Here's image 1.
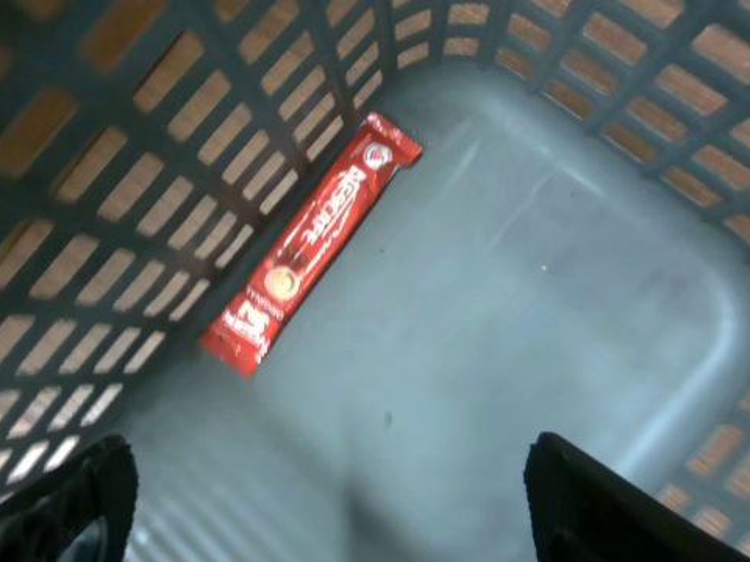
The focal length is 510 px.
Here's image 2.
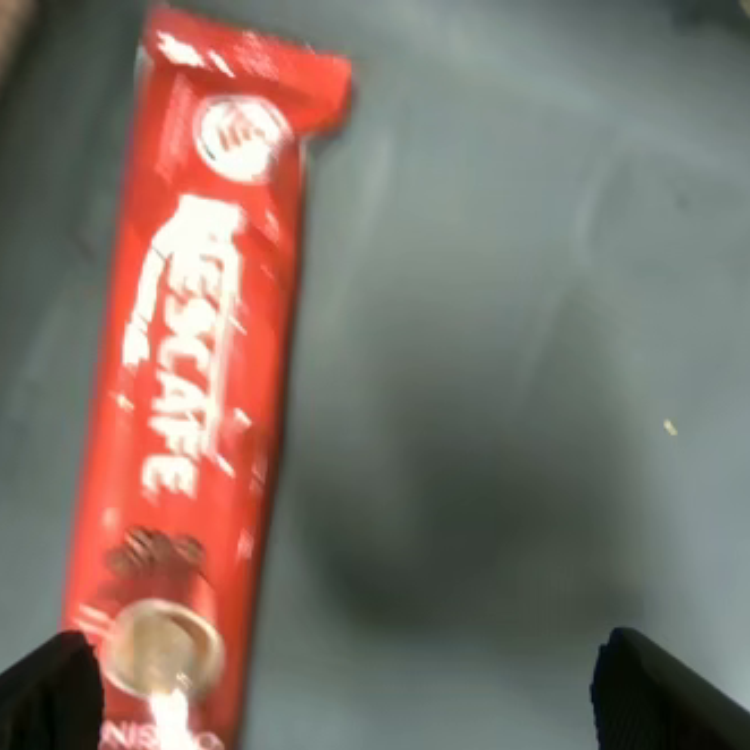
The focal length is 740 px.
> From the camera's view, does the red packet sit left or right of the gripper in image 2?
Left.
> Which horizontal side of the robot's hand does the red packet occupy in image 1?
Left.
